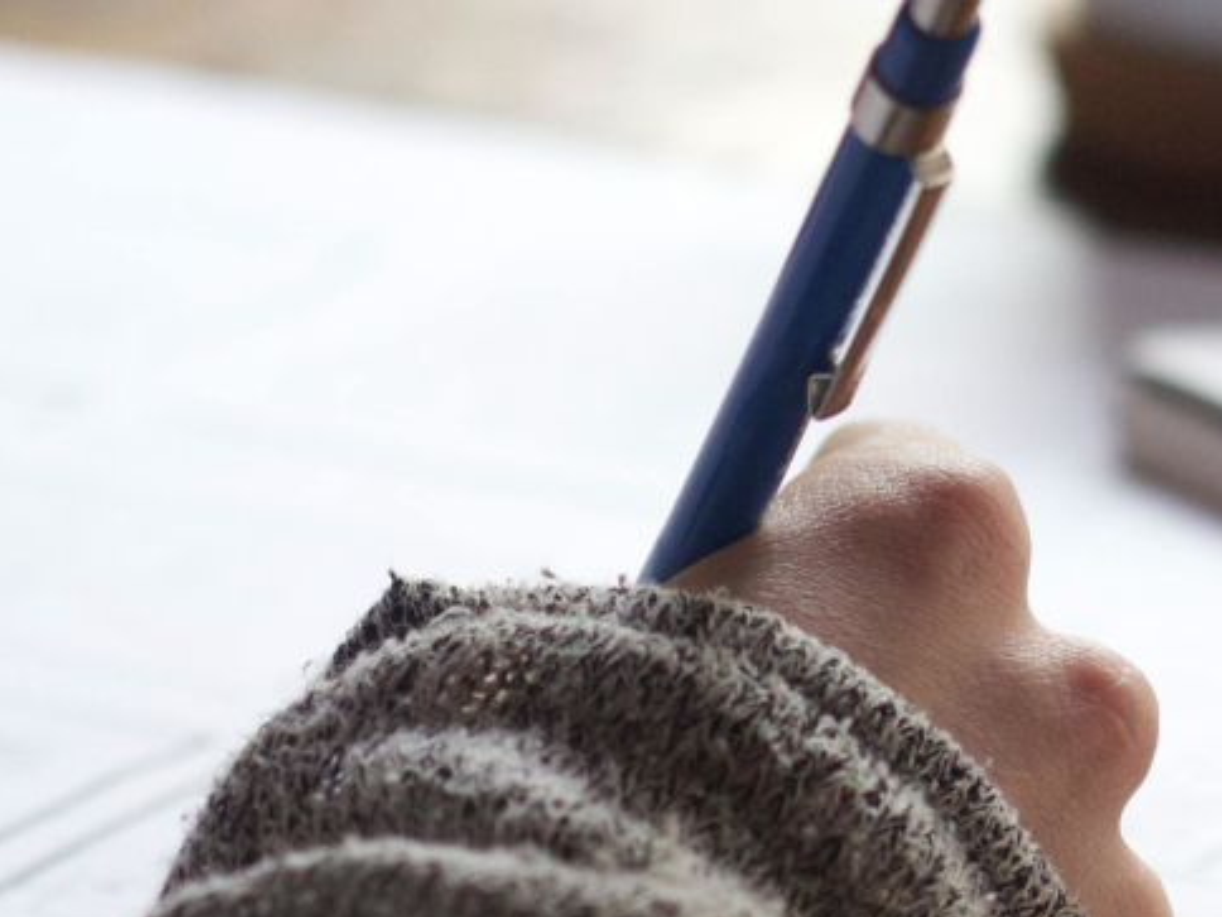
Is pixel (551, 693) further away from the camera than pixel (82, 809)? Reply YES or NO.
NO.
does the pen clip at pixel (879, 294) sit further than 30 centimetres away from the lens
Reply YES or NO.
YES.
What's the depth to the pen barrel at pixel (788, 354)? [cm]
Around 41.0 centimetres.
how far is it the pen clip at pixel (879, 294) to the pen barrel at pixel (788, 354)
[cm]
Around 1.3 centimetres.
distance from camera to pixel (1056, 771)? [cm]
Around 41.7 centimetres.
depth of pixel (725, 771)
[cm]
Around 37.1 centimetres.
